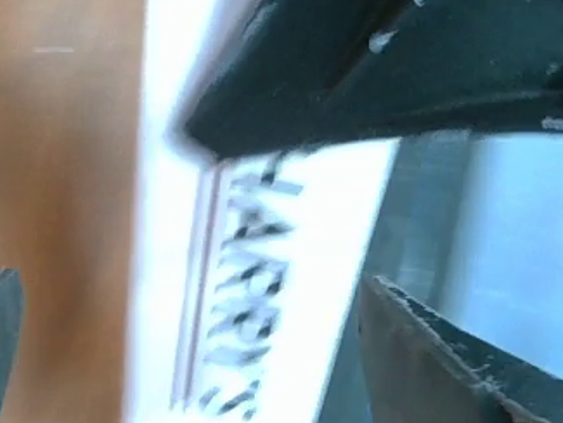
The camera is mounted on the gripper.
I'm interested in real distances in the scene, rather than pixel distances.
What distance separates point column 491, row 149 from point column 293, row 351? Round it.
33 cm
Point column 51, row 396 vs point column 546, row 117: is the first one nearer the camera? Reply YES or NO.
NO
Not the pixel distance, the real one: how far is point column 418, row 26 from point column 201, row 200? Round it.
7 cm
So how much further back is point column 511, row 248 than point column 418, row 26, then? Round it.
38 cm
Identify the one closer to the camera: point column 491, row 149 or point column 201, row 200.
Point column 201, row 200
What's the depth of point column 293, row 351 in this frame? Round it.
19 cm
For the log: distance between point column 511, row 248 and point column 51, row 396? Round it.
35 cm
